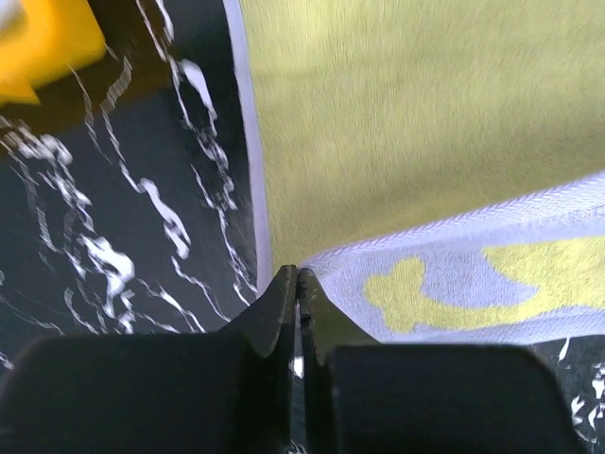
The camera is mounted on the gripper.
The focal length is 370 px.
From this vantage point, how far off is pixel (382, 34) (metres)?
Roughly 0.190 metres.
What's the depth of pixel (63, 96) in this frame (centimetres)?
Roughly 21.5 centimetres.
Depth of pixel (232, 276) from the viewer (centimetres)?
Roughly 23.9 centimetres.
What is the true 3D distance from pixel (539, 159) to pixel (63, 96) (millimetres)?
Roughly 275 millimetres.
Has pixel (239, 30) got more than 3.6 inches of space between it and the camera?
Yep.
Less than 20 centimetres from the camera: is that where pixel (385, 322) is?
Nope.
